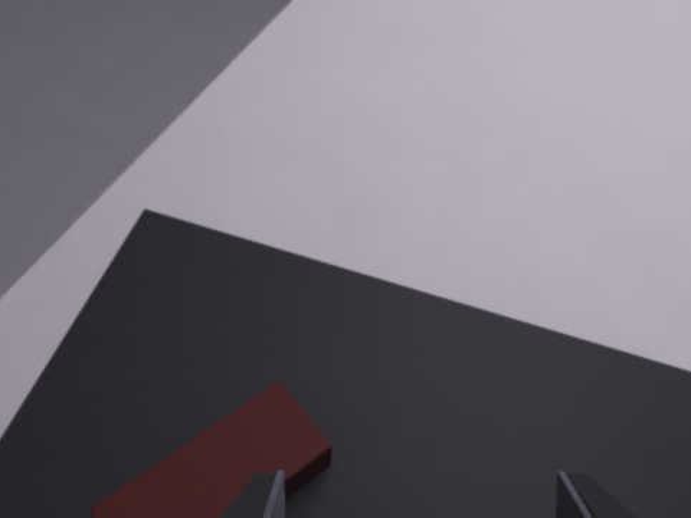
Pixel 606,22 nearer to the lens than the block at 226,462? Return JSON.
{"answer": false}
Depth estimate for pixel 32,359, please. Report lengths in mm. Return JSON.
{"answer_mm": 404}
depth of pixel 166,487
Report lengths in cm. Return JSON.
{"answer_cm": 33.4}
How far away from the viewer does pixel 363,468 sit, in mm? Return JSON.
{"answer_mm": 372}
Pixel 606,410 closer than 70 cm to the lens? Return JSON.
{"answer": true}
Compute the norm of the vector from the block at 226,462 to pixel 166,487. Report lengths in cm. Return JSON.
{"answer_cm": 2.9}
